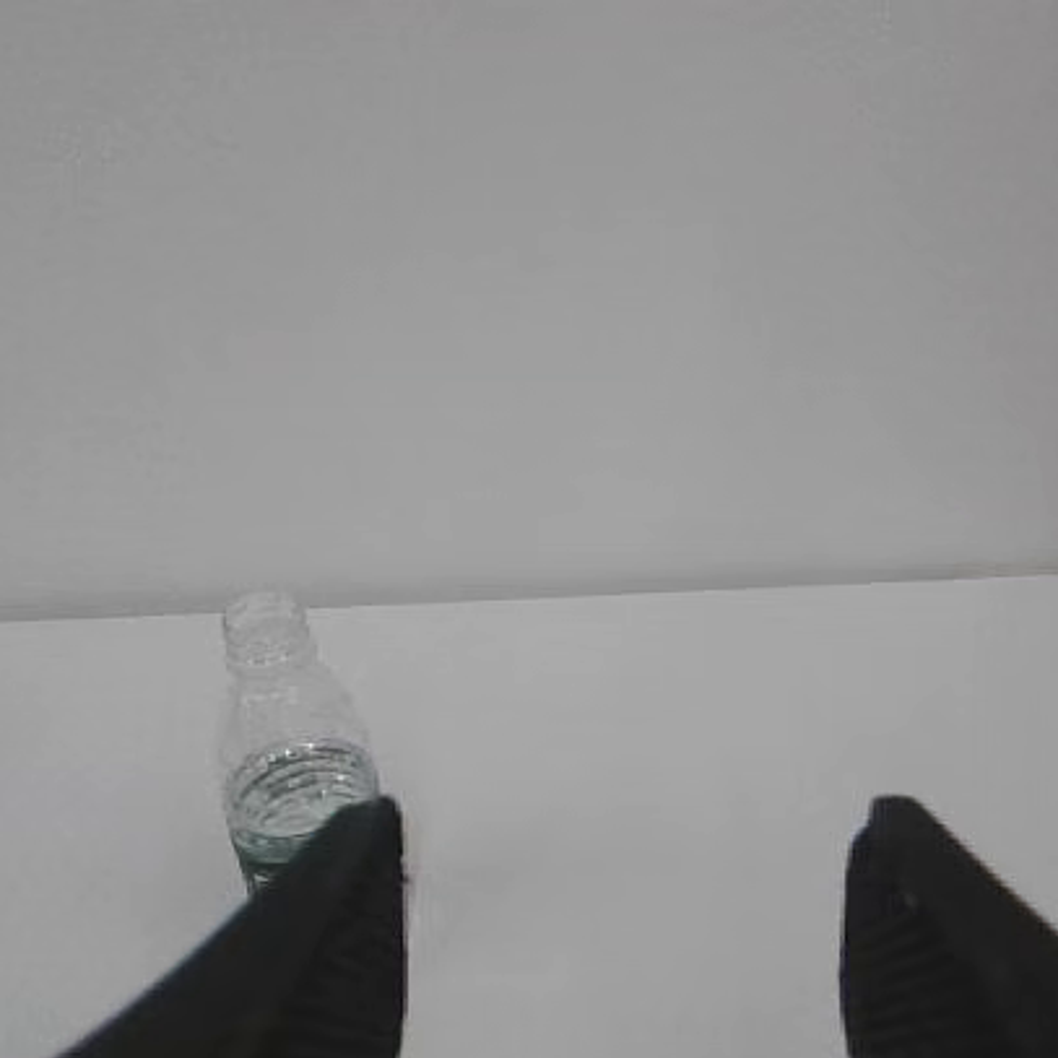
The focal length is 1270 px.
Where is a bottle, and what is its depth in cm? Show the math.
Position in the image: (295, 760)
Endpoints: (220, 750), (359, 717)
Apparent size = √((359 − 220)² + (750 − 717)²) = 143 px
True size ≈ 5.2 cm
Depth = focal length × true size ÷ apparent size = 1270 × 5.2 ÷ 143 = 46.2 cm
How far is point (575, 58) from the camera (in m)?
0.60
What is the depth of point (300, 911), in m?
0.09
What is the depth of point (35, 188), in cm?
64.2
